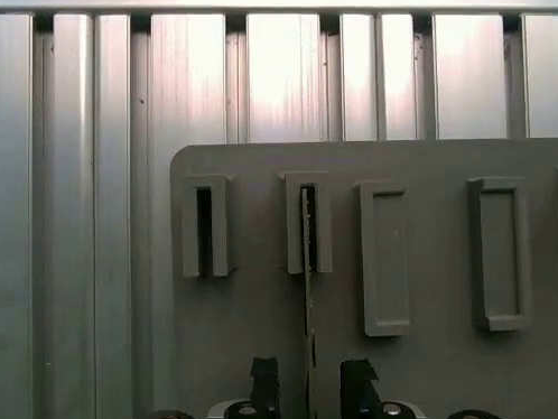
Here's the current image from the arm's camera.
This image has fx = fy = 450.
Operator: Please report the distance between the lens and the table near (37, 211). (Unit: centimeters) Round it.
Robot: approx. 18 cm
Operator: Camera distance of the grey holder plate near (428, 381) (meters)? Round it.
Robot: approx. 0.18 m
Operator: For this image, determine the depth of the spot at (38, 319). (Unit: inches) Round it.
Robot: approx. 7 in
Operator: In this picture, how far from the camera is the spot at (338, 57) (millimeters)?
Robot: approx. 192 mm
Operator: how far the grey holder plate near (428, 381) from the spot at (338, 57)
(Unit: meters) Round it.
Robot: approx. 0.14 m
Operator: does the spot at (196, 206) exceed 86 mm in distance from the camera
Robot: yes
